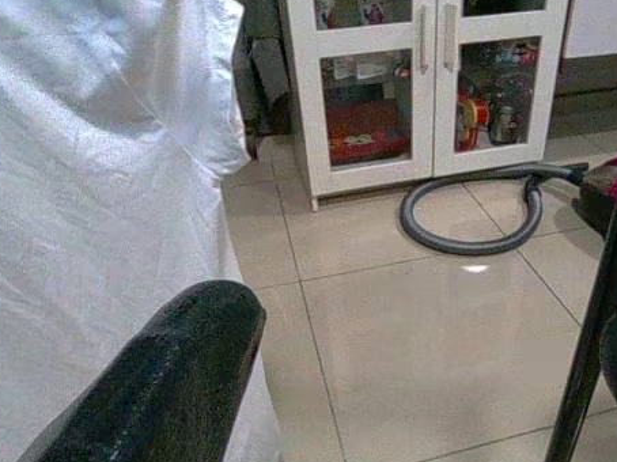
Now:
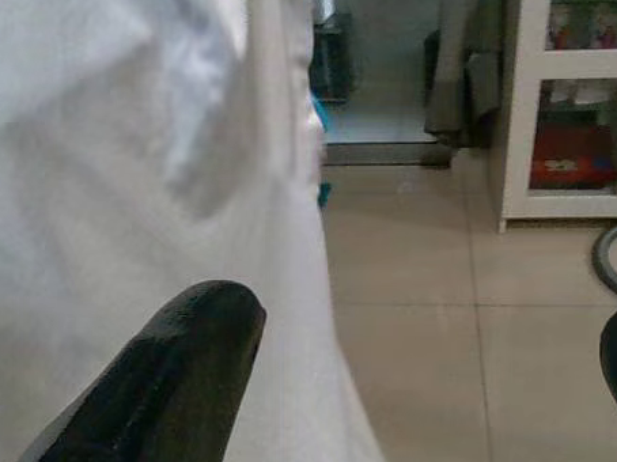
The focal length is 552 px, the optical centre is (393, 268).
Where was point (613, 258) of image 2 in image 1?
[419, 217]
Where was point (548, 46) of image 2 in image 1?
[320, 27]
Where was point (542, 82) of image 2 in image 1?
[322, 61]
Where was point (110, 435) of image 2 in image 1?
on the gripper
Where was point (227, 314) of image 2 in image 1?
on the gripper
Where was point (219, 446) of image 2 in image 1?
on the gripper
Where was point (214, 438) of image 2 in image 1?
on the gripper
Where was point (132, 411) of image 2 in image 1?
on the gripper
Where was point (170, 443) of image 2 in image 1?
on the gripper
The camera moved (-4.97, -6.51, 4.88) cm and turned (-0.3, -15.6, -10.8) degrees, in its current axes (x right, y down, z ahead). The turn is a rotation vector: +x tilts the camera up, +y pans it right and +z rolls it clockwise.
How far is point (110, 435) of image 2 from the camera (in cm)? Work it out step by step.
In image 1: it moves with the camera, so can't triangulate
Estimated depth ≈ 6.1 cm
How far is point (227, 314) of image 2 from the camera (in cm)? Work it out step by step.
In image 1: it moves with the camera, so can't triangulate
Estimated depth ≈ 9.0 cm
